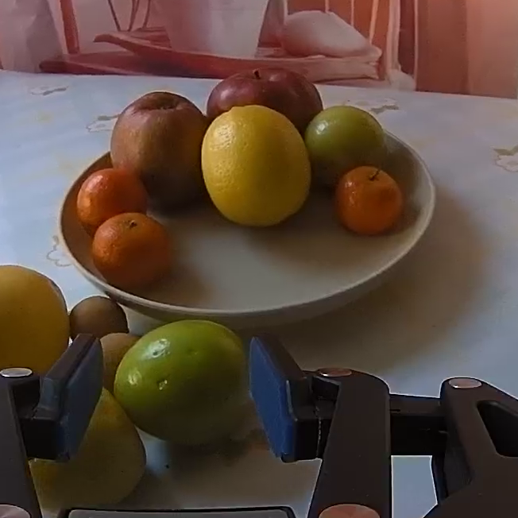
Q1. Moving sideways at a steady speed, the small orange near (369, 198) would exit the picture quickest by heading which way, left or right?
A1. right

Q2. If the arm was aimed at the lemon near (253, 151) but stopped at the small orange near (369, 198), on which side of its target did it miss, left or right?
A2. right

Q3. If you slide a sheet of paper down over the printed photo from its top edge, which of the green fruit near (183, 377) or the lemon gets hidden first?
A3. the lemon

